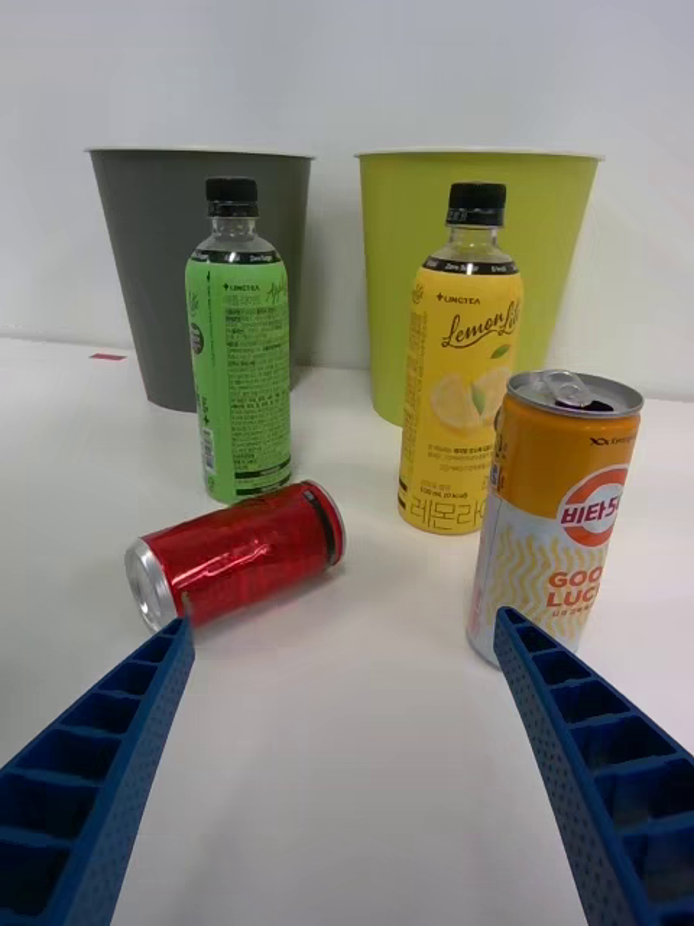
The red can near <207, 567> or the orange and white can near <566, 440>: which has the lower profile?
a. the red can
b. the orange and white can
a
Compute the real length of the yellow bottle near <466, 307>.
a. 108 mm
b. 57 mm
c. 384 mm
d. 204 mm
d
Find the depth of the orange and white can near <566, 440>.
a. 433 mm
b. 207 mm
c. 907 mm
b
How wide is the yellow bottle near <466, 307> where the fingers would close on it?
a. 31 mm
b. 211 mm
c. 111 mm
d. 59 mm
d
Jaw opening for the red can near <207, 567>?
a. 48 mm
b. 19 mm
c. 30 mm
a
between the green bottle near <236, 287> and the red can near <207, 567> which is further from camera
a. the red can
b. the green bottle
b
